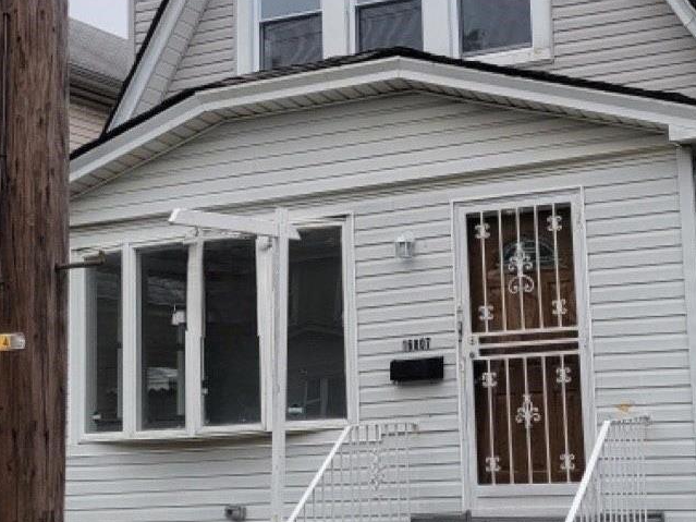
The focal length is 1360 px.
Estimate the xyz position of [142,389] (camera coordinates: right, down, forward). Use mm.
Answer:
(-1750, 1095, 11895)

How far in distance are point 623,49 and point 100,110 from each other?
999cm

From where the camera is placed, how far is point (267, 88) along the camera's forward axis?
1122 cm

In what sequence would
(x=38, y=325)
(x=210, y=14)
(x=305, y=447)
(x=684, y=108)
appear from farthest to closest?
1. (x=210, y=14)
2. (x=305, y=447)
3. (x=684, y=108)
4. (x=38, y=325)

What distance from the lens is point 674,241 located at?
383 inches

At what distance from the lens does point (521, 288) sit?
10462 mm

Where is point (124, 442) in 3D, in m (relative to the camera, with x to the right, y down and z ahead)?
(-1.89, 1.54, 11.88)

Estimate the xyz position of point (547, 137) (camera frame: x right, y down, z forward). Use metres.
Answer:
(1.51, -0.94, 10.26)

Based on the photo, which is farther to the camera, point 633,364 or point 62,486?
point 633,364

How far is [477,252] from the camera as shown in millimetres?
10683

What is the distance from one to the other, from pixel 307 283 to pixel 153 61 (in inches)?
125

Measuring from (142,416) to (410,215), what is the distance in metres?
2.96

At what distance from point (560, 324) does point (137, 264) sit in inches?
153

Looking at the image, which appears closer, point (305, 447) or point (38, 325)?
point (38, 325)

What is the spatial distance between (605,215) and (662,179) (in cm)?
52

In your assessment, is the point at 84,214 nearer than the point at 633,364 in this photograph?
No

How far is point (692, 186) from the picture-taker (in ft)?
31.8

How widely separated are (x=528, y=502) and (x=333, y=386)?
76.7 inches

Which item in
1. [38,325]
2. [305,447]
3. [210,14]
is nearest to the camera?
[38,325]

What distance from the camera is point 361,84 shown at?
35.6 ft

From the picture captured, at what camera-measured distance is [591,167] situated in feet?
33.2

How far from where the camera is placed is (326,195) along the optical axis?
11.3 meters

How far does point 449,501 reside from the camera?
1046cm
